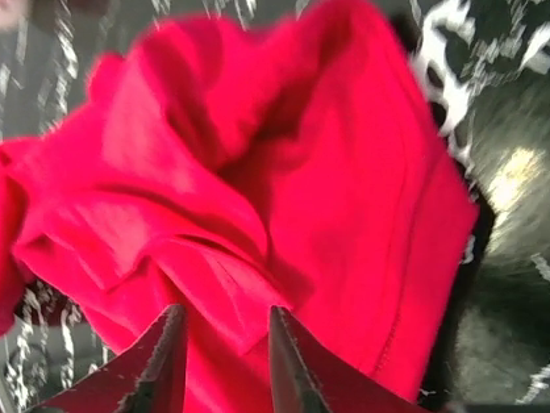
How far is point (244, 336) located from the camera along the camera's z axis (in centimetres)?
18.6

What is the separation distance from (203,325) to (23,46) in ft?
1.054

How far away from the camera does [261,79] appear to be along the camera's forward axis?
0.537ft

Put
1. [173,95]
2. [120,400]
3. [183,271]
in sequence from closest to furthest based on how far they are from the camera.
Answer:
[120,400]
[173,95]
[183,271]

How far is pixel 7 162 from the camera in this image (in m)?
0.394

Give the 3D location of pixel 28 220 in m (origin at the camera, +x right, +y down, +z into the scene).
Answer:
(-0.173, 0.009, 0.349)

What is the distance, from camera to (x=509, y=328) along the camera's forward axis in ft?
0.483

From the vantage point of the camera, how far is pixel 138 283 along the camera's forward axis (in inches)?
9.90

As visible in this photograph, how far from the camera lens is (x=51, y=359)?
16.14 inches

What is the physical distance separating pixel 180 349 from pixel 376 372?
7.8 centimetres

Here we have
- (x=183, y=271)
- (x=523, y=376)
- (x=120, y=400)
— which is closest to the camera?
(x=120, y=400)

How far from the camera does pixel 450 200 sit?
0.502 feet

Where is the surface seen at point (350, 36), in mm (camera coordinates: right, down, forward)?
(23, -53, 168)

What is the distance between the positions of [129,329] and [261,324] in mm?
111

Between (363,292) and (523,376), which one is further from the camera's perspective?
(363,292)

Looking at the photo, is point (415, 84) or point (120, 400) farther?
point (415, 84)

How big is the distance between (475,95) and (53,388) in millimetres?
405

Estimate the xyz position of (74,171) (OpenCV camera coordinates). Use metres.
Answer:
(-0.118, -0.020, 0.296)

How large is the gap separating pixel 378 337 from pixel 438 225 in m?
0.042

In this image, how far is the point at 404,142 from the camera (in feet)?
0.531

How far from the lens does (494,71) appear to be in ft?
0.487

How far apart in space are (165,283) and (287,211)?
0.252 feet
